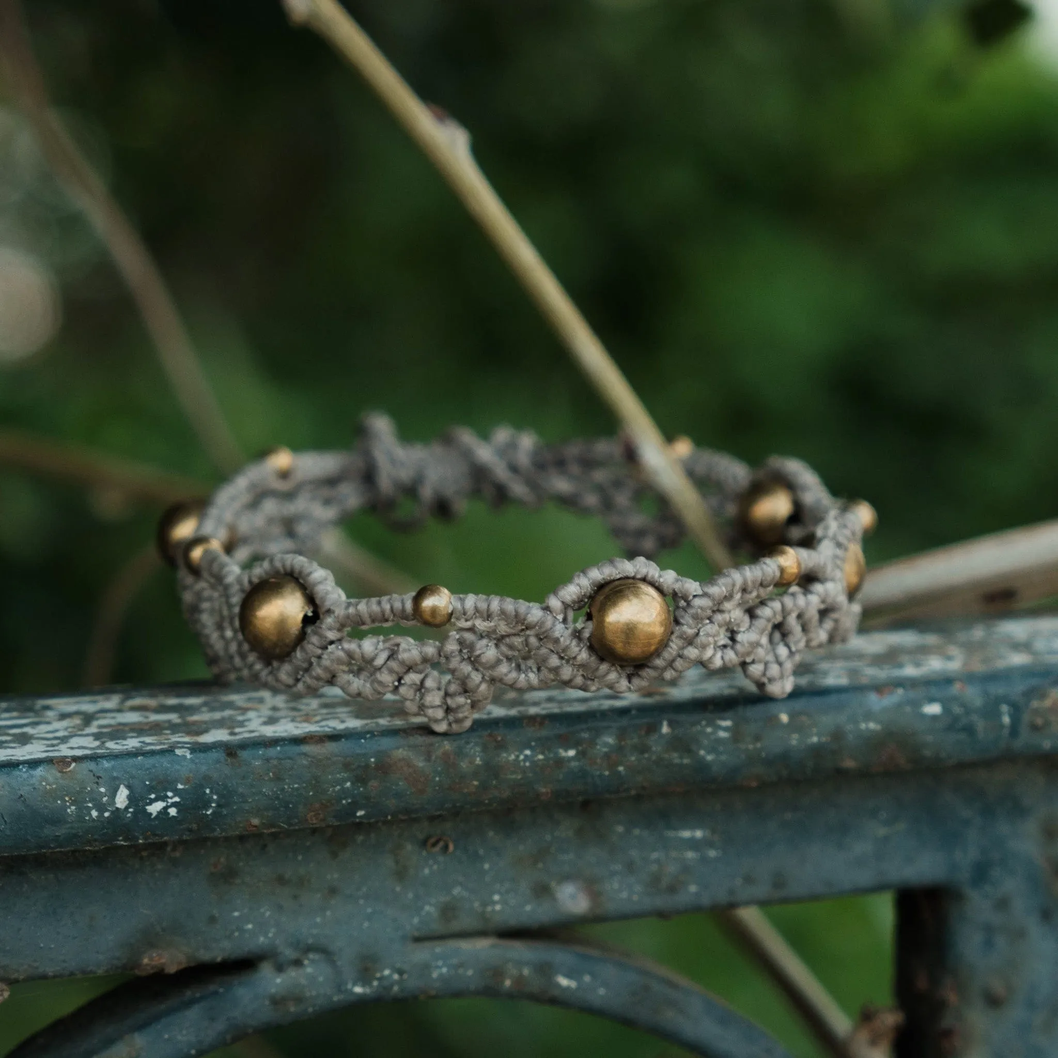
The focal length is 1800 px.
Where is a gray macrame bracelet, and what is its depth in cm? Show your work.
Location: (497, 632)
Edge pixels: (180, 574), (862, 574)
Span in pixels = 862 - 180 = 682 px
Actual span ≈ 6.4 cm
Distance = focal length · actual span / span in pixels = 1800 · 6.4 / 682 = 16.9 cm
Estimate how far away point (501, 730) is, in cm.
15.5
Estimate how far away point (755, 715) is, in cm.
15.9
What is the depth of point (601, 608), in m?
0.16
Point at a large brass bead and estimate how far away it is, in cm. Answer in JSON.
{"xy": [629, 621], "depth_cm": 15.6}
